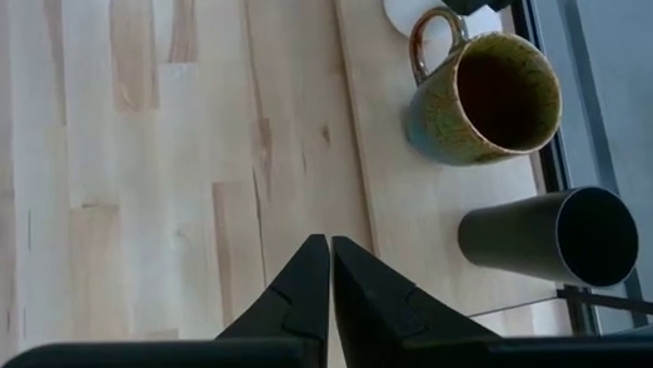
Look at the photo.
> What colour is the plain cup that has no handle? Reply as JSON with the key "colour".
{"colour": "black"}
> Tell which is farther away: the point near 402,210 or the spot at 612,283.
The point near 402,210 is the farther one.
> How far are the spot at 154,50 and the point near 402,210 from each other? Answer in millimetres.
Best guess: 303 mm.
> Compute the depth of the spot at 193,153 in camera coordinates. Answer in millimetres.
406 mm.
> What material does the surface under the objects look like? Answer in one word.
Wood
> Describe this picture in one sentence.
A camera looks down past a dark gripper at a pale wooden surface, with a speckled mug and a dark cup standing on a board at the right.
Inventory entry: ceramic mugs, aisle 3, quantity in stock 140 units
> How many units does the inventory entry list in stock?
The entry lists 140 units in stock.
